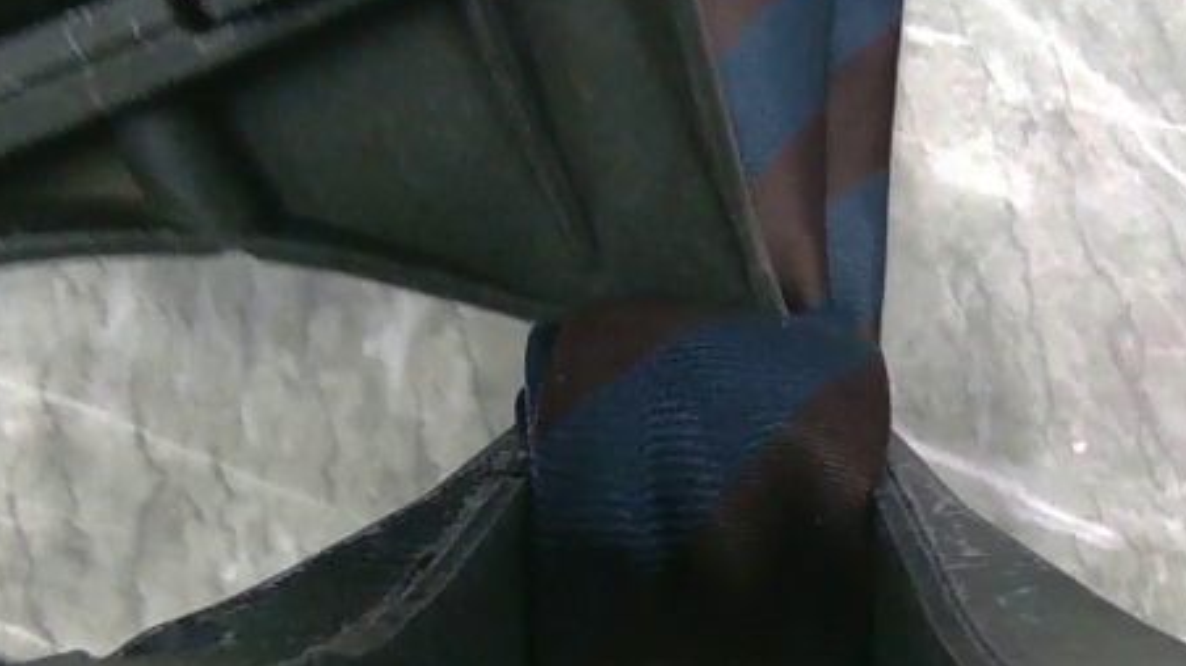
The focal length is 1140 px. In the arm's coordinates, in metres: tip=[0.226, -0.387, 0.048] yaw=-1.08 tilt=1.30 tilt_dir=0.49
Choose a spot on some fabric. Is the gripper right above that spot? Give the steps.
Fabric: pixel (701, 415)
Where the gripper would land: (711, 438)
Error right in the picture ≈ 0.000 m
Error up in the picture ≈ -0.004 m
Picture right, in the arm's axes = (cos(yaw), sin(yaw)) = (cos(-1.08), sin(-1.08)) = (0.471, -0.882)
Picture up, in the arm's axes = (-sin(yaw), cos(yaw)) = (0.882, 0.471)
Move = error right * picture right + error up * picture up = 0.000 * (0.471, -0.882) + (-0.004) * (0.882, 0.471) = (-0.004, -0.002) m
Goal = tip + move = (0.226, -0.387) + (-0.004, -0.002) = (0.222, -0.389) m
Length of the move = sqrt((-0.004)^2 + (-0.002)^2) = 0.004 m
Lined up (within 0.02 m)? 0.004 < 0.02, so yes
